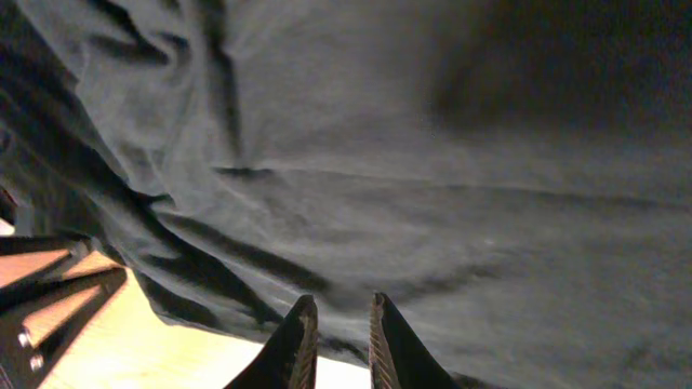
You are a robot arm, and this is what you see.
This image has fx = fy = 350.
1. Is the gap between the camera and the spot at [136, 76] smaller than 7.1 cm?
no
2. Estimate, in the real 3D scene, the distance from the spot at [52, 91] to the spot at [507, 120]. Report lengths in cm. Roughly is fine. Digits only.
26
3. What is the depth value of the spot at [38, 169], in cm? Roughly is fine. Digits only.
24
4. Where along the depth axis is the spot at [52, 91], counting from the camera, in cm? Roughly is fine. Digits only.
21
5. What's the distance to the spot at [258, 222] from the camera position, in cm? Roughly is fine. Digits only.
18
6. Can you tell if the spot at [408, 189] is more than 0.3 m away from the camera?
no
